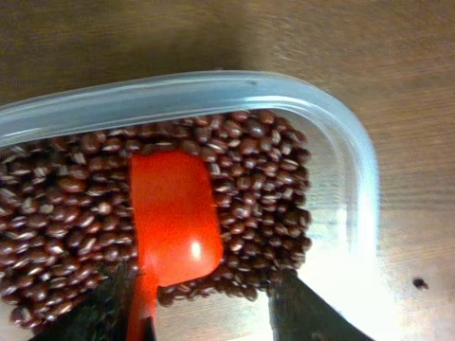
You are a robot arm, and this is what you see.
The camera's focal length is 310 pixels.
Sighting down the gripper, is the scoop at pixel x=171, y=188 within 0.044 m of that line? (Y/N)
Y
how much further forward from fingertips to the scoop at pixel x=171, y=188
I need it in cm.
About 2.9 cm along the axis.
